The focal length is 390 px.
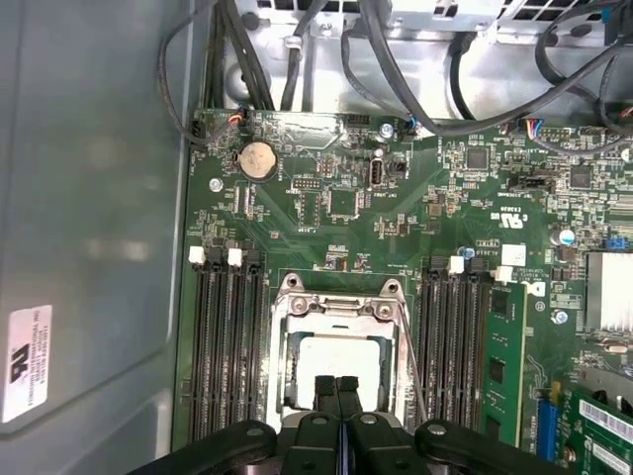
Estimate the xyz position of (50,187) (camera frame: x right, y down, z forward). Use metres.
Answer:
(-0.079, -0.016, 0.117)

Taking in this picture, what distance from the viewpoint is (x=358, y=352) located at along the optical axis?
20.9 centimetres

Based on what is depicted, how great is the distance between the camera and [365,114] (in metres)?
0.234

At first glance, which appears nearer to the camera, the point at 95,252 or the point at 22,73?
the point at 22,73

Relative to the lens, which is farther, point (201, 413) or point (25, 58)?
point (201, 413)

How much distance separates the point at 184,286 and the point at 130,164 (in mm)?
80

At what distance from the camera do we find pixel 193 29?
0.219 meters

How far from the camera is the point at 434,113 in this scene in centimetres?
23.3

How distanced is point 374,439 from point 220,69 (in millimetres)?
221

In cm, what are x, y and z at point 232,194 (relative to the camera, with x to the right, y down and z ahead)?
(-4.6, -2.7, 22.2)

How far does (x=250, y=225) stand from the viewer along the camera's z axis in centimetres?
22.1

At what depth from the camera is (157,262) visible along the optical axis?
0.641 ft

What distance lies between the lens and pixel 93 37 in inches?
5.24

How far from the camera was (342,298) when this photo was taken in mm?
213

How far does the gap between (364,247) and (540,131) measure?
119 millimetres

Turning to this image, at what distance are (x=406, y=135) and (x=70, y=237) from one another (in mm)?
162

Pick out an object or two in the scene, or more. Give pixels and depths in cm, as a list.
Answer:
- cpu (342, 359): 20.8 cm

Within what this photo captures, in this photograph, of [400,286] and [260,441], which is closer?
[260,441]
